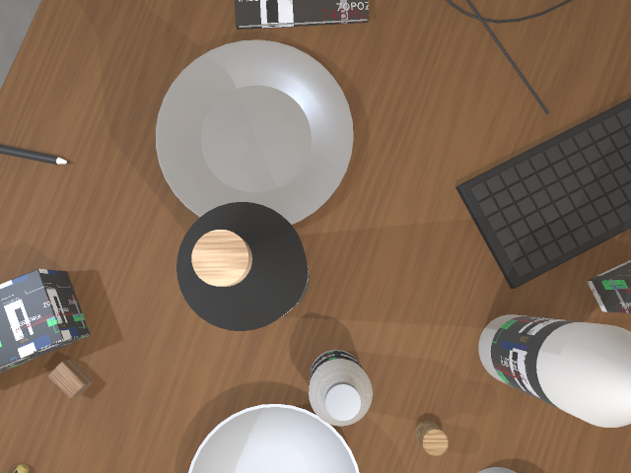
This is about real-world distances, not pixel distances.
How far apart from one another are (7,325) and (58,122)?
23.9 cm

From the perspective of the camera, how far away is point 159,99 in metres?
0.601

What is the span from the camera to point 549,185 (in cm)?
57.7

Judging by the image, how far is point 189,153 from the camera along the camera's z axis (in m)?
0.585

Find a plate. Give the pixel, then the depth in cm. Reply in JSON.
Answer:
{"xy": [254, 130], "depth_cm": 59.3}

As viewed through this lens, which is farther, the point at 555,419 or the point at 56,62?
the point at 56,62

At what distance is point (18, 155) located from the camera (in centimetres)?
58.5

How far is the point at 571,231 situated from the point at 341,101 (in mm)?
295

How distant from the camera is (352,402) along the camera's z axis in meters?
0.433

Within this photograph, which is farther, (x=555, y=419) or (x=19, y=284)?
(x=555, y=419)

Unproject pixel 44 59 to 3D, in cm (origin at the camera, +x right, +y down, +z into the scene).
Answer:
(-32.0, -21.0, 60.7)

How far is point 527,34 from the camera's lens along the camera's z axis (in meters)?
0.611

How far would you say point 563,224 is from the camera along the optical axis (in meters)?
0.569

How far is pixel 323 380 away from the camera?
46.1 cm

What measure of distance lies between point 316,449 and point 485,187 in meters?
0.341

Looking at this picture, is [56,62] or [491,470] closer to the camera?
[491,470]

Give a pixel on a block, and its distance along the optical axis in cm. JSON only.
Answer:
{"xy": [70, 378], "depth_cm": 54.2}

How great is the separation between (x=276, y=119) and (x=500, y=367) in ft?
1.183

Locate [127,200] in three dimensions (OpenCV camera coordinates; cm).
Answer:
(-21.6, -4.1, 58.8)
